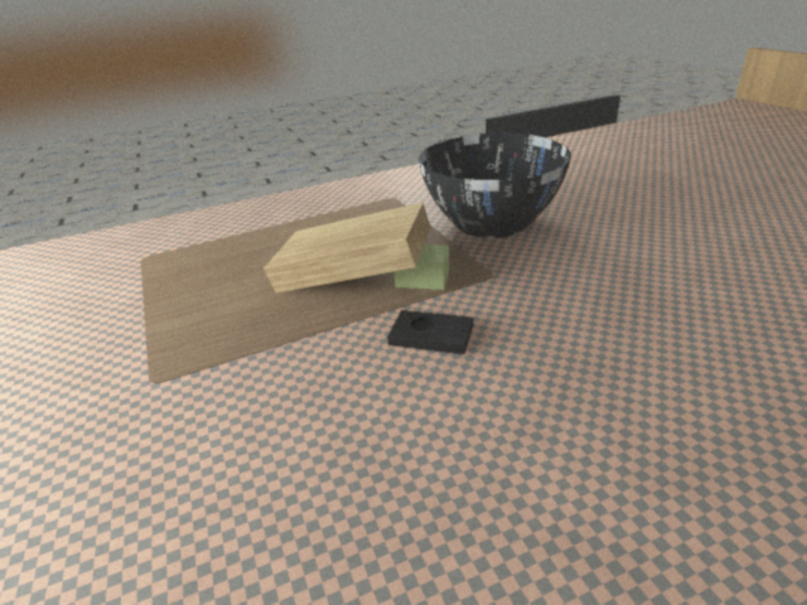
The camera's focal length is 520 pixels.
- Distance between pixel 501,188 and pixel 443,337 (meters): 0.255
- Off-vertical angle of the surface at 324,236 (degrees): 76
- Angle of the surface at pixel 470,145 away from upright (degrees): 10
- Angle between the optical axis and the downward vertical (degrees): 57
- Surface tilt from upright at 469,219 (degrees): 32
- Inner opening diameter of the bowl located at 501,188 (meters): 0.235
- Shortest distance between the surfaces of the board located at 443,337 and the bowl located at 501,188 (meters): 0.202
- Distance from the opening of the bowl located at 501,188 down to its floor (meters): 0.116
